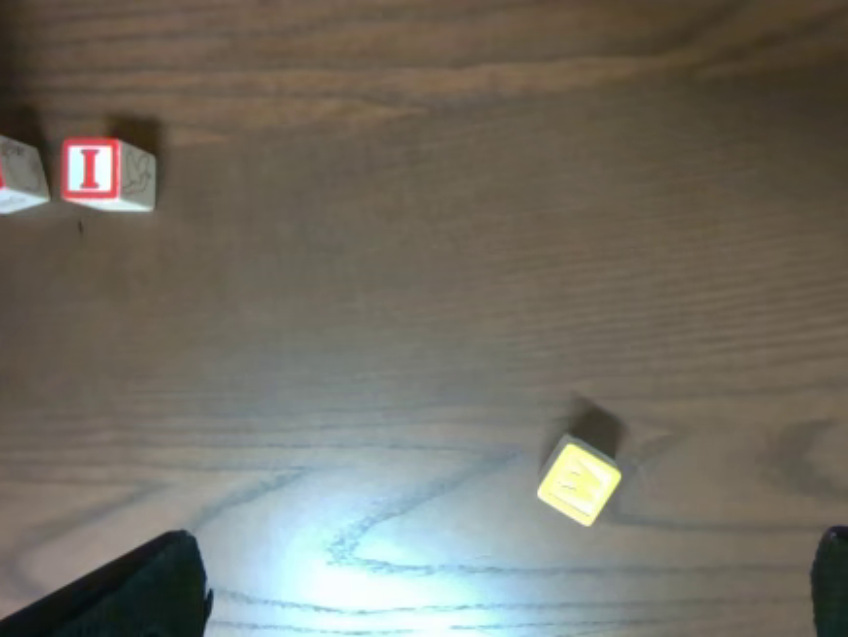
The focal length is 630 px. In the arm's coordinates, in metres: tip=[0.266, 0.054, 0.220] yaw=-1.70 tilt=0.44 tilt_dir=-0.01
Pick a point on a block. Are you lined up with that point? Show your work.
Block: at (107, 166)
Going straight down, the gripper lands at: (528, 418)
Error right in the image: about -0.205 m
Error up in the image: about 0.124 m
Image right, in the arm's axes = (cos(yaw), sin(yaw)) = (cos(-1.70), sin(-1.70)) = (-0.129, -0.992)
Image up, in the arm's axes = (-sin(yaw), cos(yaw)) = (0.992, -0.129)
Move = error right * image right + error up * image up = -0.205 * (-0.129, -0.992) + 0.124 * (0.992, -0.129) = (0.149, 0.187) m
Goal = tip + move = (0.266, 0.054) + (0.149, 0.187) = (0.415, 0.241) m
Distance to move = sqrt(0.149^2 + 0.187^2) = 0.239 m
Lined up (within 0.02 m)? 0.239 >= 0.02, so no
